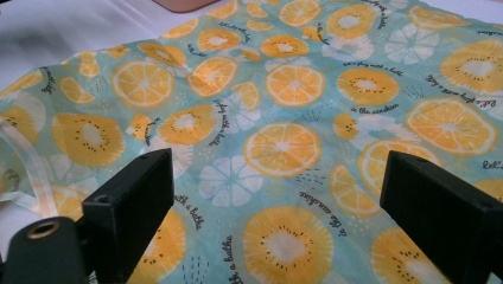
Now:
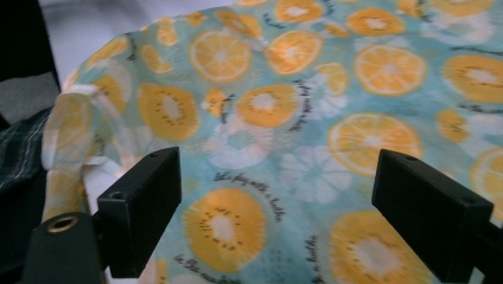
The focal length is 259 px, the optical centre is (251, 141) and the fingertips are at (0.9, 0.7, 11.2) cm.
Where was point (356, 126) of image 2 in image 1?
[268, 134]
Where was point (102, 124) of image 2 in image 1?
[15, 158]
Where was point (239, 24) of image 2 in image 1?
[163, 54]
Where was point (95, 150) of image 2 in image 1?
[9, 186]
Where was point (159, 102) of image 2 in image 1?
[78, 130]
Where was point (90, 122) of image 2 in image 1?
[1, 157]
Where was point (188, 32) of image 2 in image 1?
[110, 64]
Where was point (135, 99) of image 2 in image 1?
[50, 129]
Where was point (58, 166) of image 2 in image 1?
out of view
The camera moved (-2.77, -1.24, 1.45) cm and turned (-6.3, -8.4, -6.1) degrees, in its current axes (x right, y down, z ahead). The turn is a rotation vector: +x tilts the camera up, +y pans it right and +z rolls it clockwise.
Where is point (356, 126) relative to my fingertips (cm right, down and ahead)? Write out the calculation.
In image 1: (268, 134)
Lens distortion: small
With the camera's turn undone = (268, 134) rotated by (6.3, 8.4, 6.1) degrees = (309, 109)
Parallax in x = 309 - 356 = -47 px
Pixels from centre = 309 - 251 = 58 px
Depth = (focal length * move right - pixels from centre * move ahead) / parallax = (259 * (-2.77) - 58 * 1.45) / (-47) = (-717.43 - 84.1) / (-47) = -801.53 / (-47) = 17.1 cm
Right of the camera = (x - centre x) * depth / focal length = (356 - 251) * 17.1 / 259 = 6.9 cm
Down from the camera = (y - centre y) * depth / focal length = (126 - 141) * 17.1 / 259 = -1.0 cm
From the fingertips = (right, down, depth) - fingertips = (6.9, -1.0, 17.1) - (0.9, 0.7, 11.2) = (6.0, -1.7, 5.9) cm
Between the fingers? no
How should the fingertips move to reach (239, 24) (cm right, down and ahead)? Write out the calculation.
In image 1: (163, 54)
Lens distortion: small
With the camera's turn undone = (163, 54) rotated by (6.3, 8.4, 6.1) degrees = (212, 18)
Parallax in x = 212 - 239 = -27 px
Pixels from centre = 212 - 251 = -39 px
Depth = (focal length * move right - pixels from centre * move ahead) / parallax = (259 * (-2.77) - (-39) * 1.45) / (-27) = (-717.43 - (-56.55)) / (-27) = -660.88 / (-27) = 24.5 cm
Right of the camera ≈ -1.1 cm
Down from the camera ≈ -11.2 cm
From the fingertips = (right, down, depth) - fingertips = (-1.1, -11.2, 24.5) - (0.9, 0.7, 11.2) = (-2.0, -11.9, 13.3) cm
Between the fingers? no
